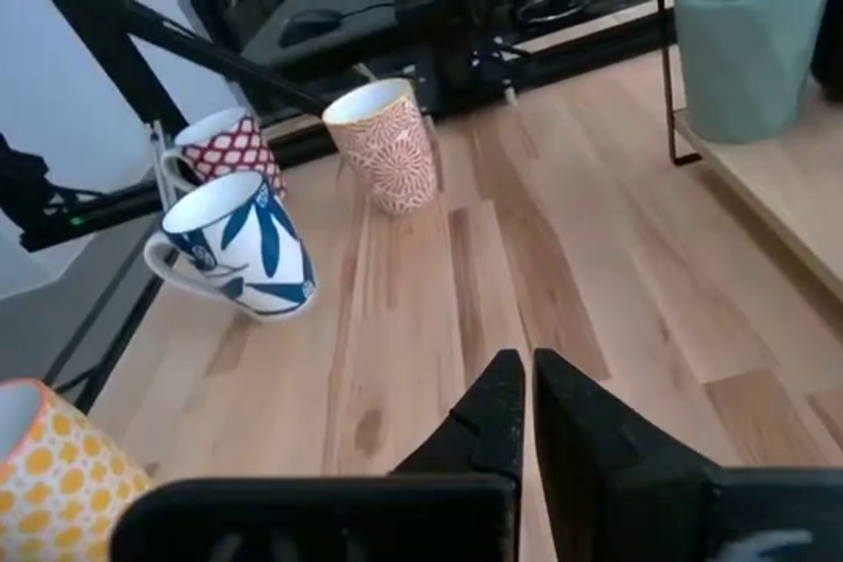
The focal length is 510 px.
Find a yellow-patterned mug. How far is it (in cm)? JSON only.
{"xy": [57, 481], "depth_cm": 24.7}
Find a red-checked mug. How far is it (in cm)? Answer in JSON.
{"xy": [222, 146], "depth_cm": 51.8}
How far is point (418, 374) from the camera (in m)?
0.343
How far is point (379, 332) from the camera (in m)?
0.384
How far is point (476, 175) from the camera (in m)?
0.518
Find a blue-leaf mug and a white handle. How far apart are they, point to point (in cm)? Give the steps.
Blue-leaf mug: pixel (228, 228), depth: about 36.1 cm
White handle: pixel (159, 244), depth: about 38.4 cm
Difference across the image: about 6.5 cm
Depth difference = 38.4 - 36.1 = 2.3 cm
Total distance = sqrt(difference across the image^2 + depth difference^2) = sqrt(6.5^2 + 2.3^2) = 6.9 cm
